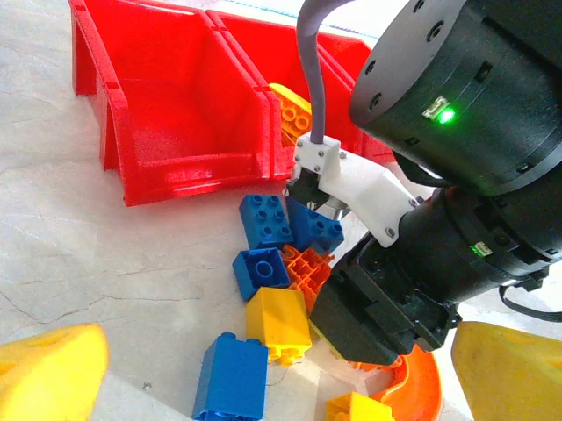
1. If someone meant to list the yellow brick located at (278, 323) and the orange arch located at (420, 393) from right to left but mistakenly went left to right, which would they name first, the orange arch located at (420, 393) or the yellow brick located at (278, 323)?
the yellow brick
2. Which of the two gets the smaller horizontal pixel coordinate, the orange arch located at (420, 393) or the yellow brick located at (278, 323)?
the yellow brick
3. If the red containers located at (176, 114) were dragged vertically to the bottom of the photo, would the bottom-left quarter contain it?
yes
